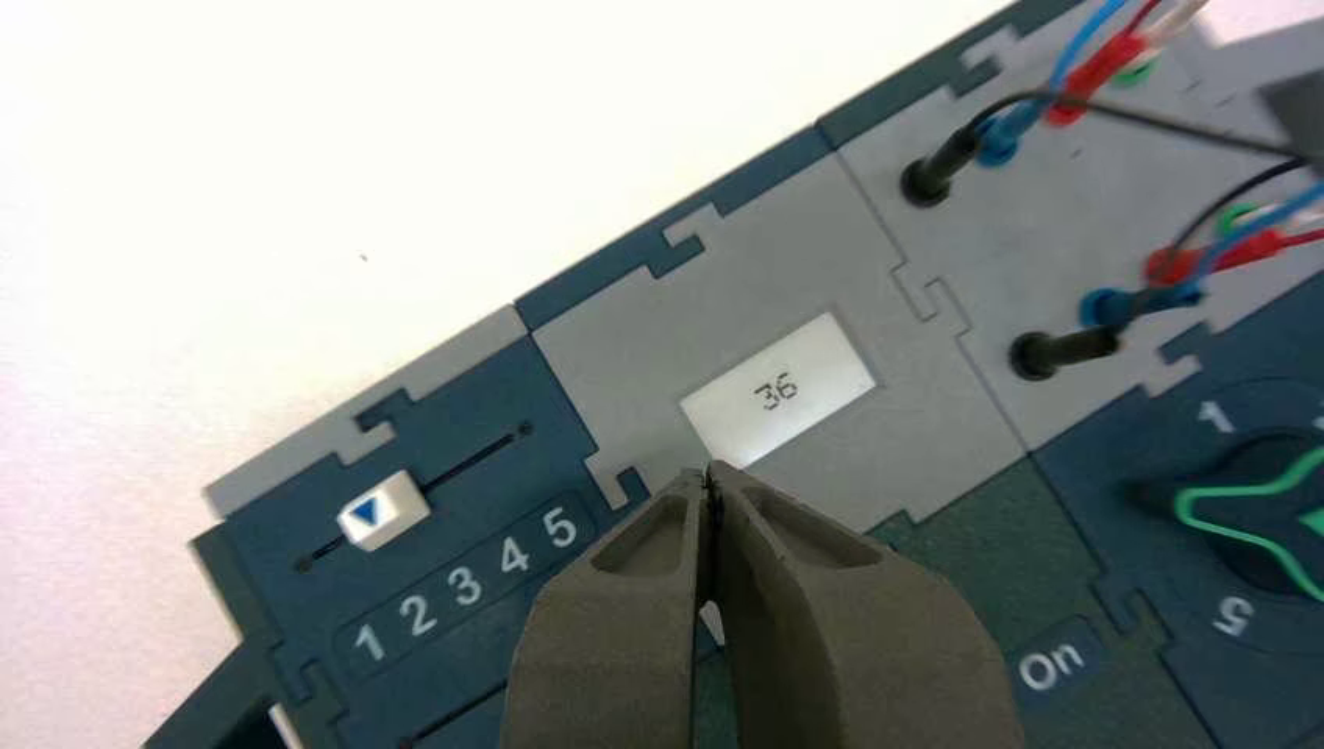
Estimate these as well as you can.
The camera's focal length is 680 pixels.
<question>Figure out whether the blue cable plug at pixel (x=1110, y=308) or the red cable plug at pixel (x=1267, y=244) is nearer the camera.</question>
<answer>The red cable plug.</answer>
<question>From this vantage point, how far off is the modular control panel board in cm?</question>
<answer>18.1 cm.</answer>
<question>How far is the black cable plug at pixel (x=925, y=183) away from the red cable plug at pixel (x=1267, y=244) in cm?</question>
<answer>7.8 cm.</answer>
